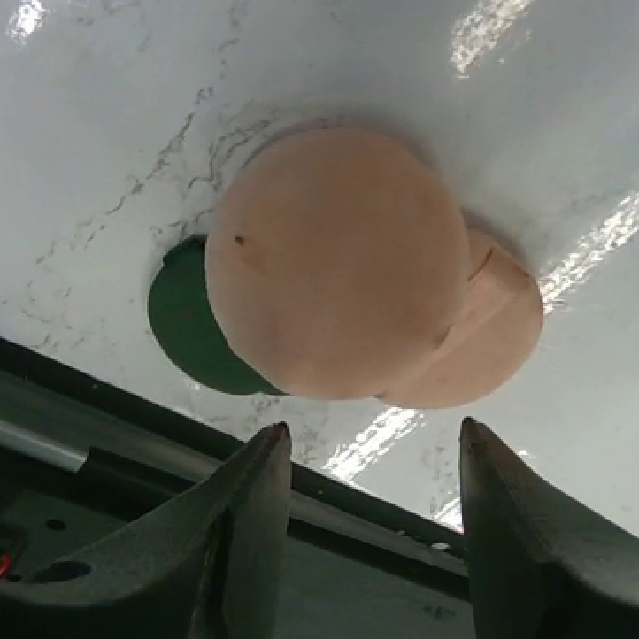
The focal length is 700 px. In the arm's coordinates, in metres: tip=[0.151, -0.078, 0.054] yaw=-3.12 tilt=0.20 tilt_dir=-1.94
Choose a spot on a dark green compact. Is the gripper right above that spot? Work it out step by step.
Dark green compact: pixel (184, 331)
Going straight down, the gripper lands at: (367, 393)
Offset right in the image ≈ -0.046 m
Offset up in the image ≈ -0.002 m
Image right, in the arm's axes = (cos(yaw), sin(yaw)) = (cos(-3.12), sin(-3.12)) = (-1.000, -0.022)
Image up, in the arm's axes = (-sin(yaw), cos(yaw)) = (0.022, -1.000)
Move = offset right × image right + offset up × image up = -0.046 × (-1.000, -0.022) + (-0.002) × (0.022, -1.000) = (0.046, 0.003) m
New position = tip + move = (0.151, -0.078) + (0.046, 0.003) = (0.197, -0.075) m
Distance to move = √(0.046² + 0.003²) = 0.046 m
Lined up (within 0.02 m)? 0.046 ≥ 0.02, so no
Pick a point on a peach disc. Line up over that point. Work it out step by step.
Peach disc: pixel (326, 264)
Going straight down, the gripper lands at: (367, 393)
Offset right in the image ≈ -0.007 m
Offset up in the image ≈ 0.029 m
Image right, in the arm's axes = (cos(yaw), sin(yaw)) = (cos(-3.12), sin(-3.12)) = (-1.000, -0.022)
Image up, in the arm's axes = (-sin(yaw), cos(yaw)) = (0.022, -1.000)
Move = offset right × image right + offset up × image up = -0.007 × (-1.000, -0.022) + 0.029 × (0.022, -1.000) = (0.008, -0.029) m
New position = tip + move = (0.151, -0.078) + (0.008, -0.029) = (0.159, -0.107) m
Distance to move = √(0.008² + (-0.029)²) = 0.030 m
Lined up to begin with (within 0.02 m)? 0.030 ≥ 0.02, so no
